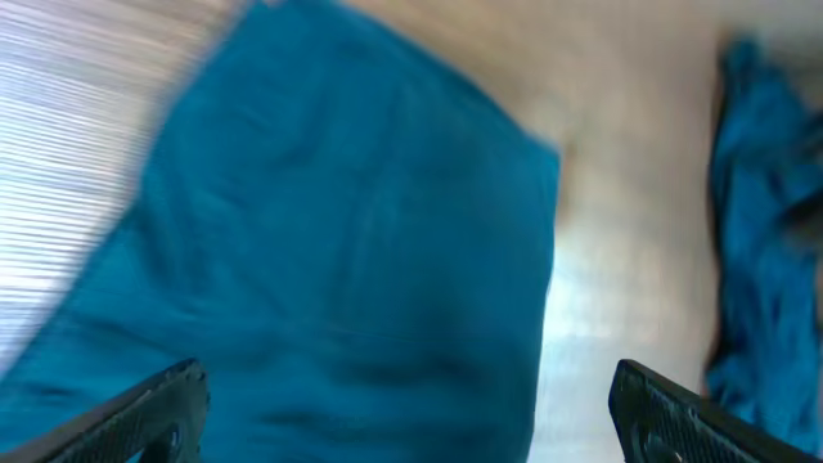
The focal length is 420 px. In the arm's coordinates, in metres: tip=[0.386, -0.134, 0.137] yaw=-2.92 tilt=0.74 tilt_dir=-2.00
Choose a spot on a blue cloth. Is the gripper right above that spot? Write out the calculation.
Blue cloth: pixel (322, 257)
Where the gripper would land: (275, 320)
Gap right in the image ≈ 0.025 m
Gap up in the image ≈ 0.034 m
Image right, in the arm's axes = (cos(yaw), sin(yaw)) = (cos(-2.92), sin(-2.92)) = (-0.976, -0.220)
Image up, in the arm's axes = (-sin(yaw), cos(yaw)) = (0.220, -0.976)
Move = gap right · image right + gap up · image up = 0.025 · (-0.976, -0.220) + 0.034 · (0.220, -0.976) = (-0.017, -0.039) m
Goal = tip + move = (0.386, -0.134) + (-0.017, -0.039) = (0.369, -0.173) m
Distance to move = √((-0.017)² + (-0.039)²) = 0.043 m
Lined up (within 0.02 m)? 0.043 ≥ 0.02, so no
